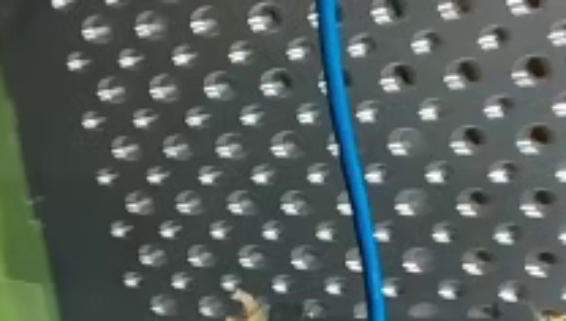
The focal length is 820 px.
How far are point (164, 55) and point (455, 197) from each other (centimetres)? 10.4 cm
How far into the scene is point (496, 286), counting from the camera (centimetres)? 25.4 cm
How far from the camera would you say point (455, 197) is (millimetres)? 251 mm
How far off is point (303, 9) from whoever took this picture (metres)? 0.254 m
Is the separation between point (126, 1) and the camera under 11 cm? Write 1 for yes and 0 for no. 0
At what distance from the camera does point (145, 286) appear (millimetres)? 309 mm
